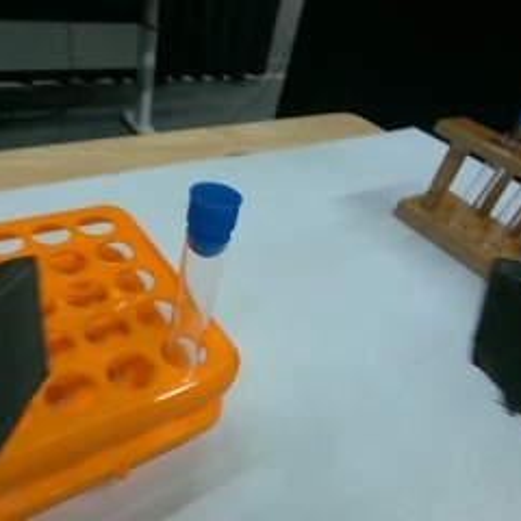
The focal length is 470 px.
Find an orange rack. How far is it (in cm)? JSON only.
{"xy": [120, 407], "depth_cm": 16.0}
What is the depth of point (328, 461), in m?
0.210
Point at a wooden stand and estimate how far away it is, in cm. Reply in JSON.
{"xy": [424, 211], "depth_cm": 38.1}
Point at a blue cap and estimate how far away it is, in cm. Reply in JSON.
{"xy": [215, 200], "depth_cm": 14.2}
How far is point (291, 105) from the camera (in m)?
1.540
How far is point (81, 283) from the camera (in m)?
0.203
